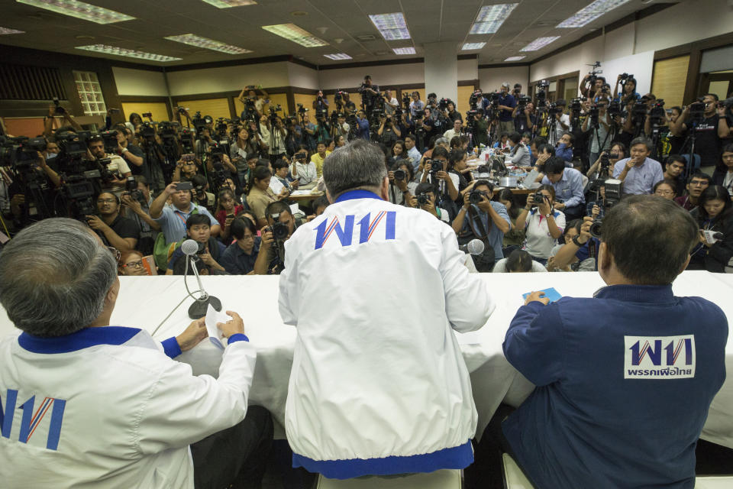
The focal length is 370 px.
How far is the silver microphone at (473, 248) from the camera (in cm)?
140.8
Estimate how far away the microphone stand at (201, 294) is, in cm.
145.8
